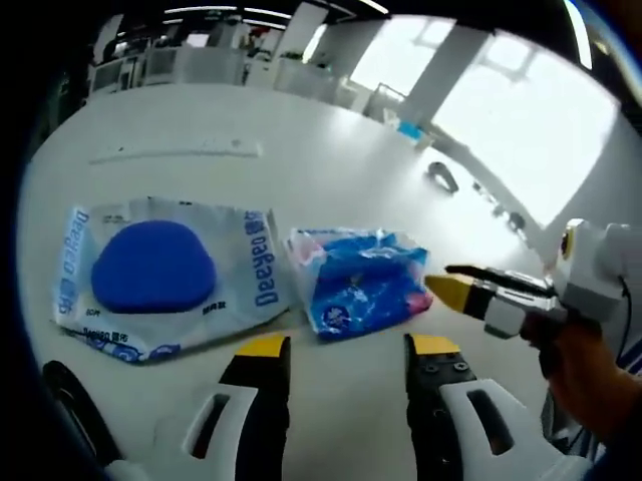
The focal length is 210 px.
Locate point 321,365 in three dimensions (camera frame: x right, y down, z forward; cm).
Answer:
(-1.4, 8.4, 13.4)

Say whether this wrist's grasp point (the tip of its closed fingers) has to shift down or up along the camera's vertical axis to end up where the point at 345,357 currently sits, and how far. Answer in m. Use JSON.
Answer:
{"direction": "down", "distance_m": 0.032}

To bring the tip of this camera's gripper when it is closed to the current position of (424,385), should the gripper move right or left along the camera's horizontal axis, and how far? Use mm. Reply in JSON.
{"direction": "right", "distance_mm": 34}

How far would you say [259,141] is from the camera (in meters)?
0.301

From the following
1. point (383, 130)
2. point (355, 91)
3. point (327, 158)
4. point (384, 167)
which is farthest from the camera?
point (355, 91)

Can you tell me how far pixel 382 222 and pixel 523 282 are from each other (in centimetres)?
19.6

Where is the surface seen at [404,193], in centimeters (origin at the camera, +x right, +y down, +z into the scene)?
(12.3, -10.4, 39.5)

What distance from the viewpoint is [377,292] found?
189mm

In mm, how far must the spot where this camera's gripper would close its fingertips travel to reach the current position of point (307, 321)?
37

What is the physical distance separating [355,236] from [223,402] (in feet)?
0.650

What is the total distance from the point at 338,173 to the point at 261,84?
2738 mm

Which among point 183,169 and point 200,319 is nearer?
point 200,319

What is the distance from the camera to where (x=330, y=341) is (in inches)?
5.89

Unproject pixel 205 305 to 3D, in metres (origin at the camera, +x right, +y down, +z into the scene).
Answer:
(-0.091, 0.039, 0.118)

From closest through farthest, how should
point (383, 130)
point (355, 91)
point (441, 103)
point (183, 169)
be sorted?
point (183, 169) < point (383, 130) < point (441, 103) < point (355, 91)

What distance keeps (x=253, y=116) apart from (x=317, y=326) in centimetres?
44.0

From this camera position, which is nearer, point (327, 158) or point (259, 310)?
point (259, 310)

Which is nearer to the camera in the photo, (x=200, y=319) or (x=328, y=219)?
(x=200, y=319)

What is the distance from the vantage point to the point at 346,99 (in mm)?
2525

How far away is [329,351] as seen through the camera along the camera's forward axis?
0.144m

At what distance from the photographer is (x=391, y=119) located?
1295 mm

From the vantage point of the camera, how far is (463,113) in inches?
66.33

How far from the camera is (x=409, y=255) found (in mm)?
211

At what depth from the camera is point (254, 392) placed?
0.060m

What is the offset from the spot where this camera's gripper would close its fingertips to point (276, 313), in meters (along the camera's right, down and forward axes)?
(-0.040, -0.008, 0.005)

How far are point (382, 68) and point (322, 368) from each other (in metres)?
3.987

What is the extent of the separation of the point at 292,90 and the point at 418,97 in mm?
1963
